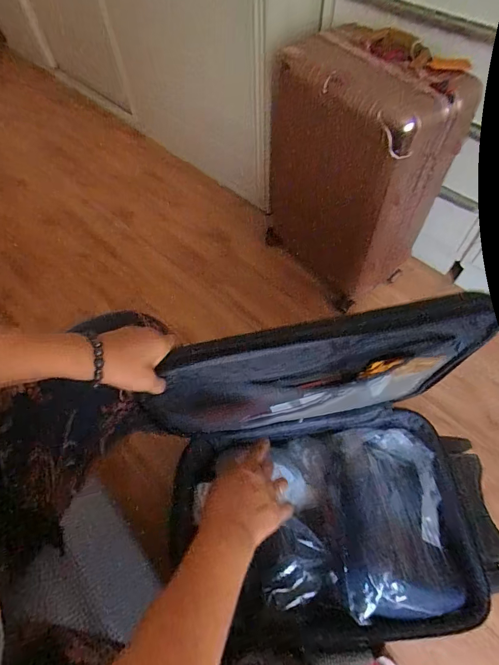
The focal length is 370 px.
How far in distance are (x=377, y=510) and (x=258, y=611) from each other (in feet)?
0.856

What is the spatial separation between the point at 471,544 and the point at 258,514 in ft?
1.587

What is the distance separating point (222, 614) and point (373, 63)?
0.850 m

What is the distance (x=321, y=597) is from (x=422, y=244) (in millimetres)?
907

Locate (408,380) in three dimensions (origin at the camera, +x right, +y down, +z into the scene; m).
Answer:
(0.281, 0.086, 0.659)

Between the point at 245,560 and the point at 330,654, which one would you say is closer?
the point at 245,560

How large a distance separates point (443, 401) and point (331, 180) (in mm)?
618

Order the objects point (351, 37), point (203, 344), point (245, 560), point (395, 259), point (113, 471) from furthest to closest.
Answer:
point (395, 259)
point (113, 471)
point (351, 37)
point (203, 344)
point (245, 560)

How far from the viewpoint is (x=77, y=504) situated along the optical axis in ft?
2.651

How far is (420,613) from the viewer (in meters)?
0.582

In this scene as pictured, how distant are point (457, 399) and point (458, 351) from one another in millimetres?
420

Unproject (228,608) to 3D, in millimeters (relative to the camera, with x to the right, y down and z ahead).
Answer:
(-17, 224, 301)

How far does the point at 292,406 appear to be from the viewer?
63.4 centimetres

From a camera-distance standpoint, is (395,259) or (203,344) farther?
(395,259)

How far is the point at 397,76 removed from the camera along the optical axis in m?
0.661

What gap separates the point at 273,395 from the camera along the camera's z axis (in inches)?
23.06

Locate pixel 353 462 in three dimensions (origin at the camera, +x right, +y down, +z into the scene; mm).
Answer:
(192, 240, 687)

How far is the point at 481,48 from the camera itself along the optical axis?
2.148 ft

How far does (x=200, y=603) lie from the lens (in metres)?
0.294

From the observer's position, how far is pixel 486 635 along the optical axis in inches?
27.96

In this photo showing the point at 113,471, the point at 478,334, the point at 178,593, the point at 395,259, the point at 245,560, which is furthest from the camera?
the point at 395,259

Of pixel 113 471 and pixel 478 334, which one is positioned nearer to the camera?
pixel 478 334

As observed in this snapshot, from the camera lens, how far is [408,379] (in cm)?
65.1
